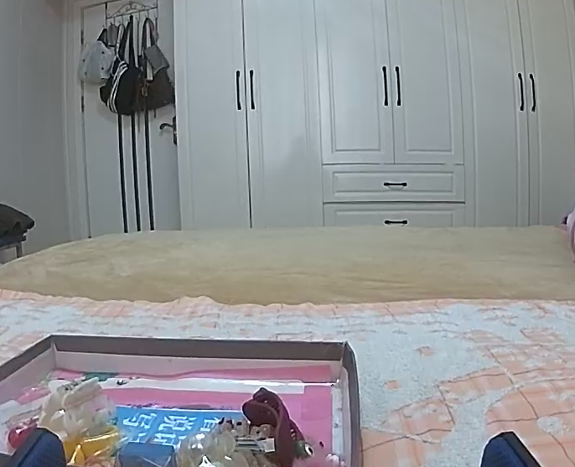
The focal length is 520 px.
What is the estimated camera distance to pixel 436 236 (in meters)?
1.521

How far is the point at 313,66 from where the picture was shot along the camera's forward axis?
273.4 cm

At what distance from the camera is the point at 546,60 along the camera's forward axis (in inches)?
103.03

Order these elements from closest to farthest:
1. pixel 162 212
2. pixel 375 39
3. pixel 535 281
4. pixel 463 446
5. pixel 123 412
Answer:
1. pixel 463 446
2. pixel 123 412
3. pixel 535 281
4. pixel 375 39
5. pixel 162 212

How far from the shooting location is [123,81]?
10.719 ft

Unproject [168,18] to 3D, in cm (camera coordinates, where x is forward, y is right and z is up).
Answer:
(323.9, -78.8, 148.6)

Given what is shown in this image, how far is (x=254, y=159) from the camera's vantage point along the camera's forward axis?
2805 mm

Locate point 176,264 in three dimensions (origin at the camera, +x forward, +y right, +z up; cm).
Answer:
(113.4, -24.8, -6.7)

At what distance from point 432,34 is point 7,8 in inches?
97.95

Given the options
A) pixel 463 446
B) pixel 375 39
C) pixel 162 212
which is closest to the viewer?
pixel 463 446

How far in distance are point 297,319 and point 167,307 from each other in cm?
20.2

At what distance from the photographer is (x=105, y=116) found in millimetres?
3378

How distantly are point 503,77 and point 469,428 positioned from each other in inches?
108.37

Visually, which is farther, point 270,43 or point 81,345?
point 270,43

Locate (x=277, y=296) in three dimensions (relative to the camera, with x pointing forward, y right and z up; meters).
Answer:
(0.797, -0.015, -0.097)

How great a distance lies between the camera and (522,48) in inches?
103.22

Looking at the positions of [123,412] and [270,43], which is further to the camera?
[270,43]

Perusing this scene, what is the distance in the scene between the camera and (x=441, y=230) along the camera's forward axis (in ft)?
5.561

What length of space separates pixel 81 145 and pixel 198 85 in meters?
1.158

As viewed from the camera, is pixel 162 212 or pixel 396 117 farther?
pixel 162 212

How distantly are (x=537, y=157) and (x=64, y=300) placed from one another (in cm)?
266.3

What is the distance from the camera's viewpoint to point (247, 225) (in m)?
2.845

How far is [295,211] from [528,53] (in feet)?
5.426
